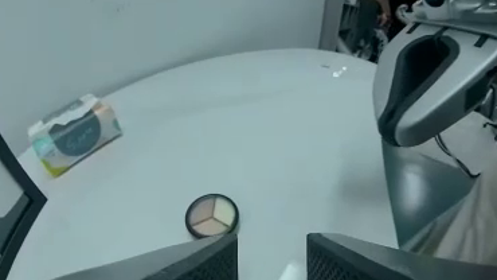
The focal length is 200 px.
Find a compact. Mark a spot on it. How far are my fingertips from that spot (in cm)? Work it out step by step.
Where the fingertips would meet: pixel (281, 230), depth ≈ 11.0 cm
Compact: pixel (211, 217), depth ≈ 17.4 cm
Ahead = object depth - fingertip depth = 17.4 - 11.0 = 6.4 cm
Right of the fingertips ≈ -5.9 cm
Down from the fingertips ≈ 2.0 cm
Distance = √(ahead² + right² + down²) = √(6.4² + (-5.9)² + 2.0²) = 8.9 cm
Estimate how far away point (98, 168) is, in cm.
22.0
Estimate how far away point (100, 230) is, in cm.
15.8
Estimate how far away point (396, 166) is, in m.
0.265
